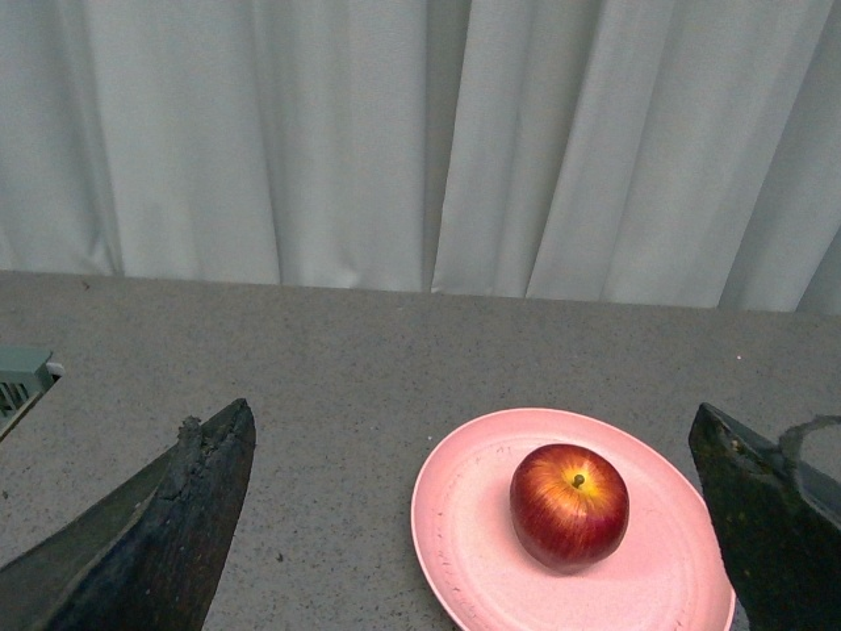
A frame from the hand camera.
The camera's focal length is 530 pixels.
Q: Given a 5 cm finger opening, is the apple at pixel (x=570, y=505) too wide? Reply YES or NO.
A: YES
Q: What should the robot do to move the plate at pixel (x=664, y=579) to where the apple at pixel (x=570, y=505) is? Give the distances along the camera's left/right, up/down and forward/back. (Unit: centimeters) Positive means left and down and forward.
A: (7.6, -6.4, -3.2)
